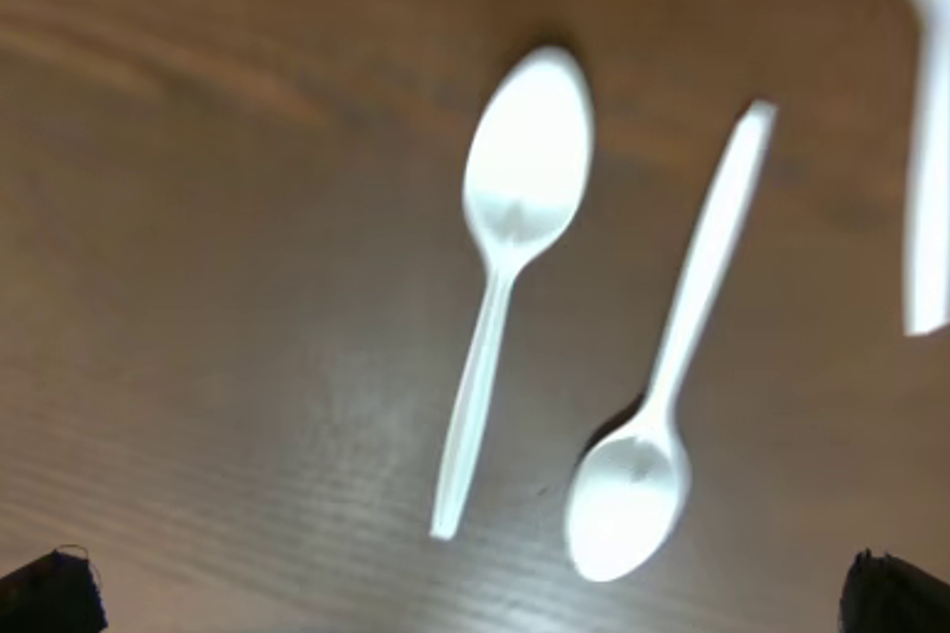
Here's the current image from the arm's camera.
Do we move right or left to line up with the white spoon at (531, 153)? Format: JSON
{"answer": "right"}
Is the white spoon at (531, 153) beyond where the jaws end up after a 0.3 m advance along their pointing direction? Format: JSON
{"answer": false}
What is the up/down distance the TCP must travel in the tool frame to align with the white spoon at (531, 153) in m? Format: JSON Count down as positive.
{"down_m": -0.008}
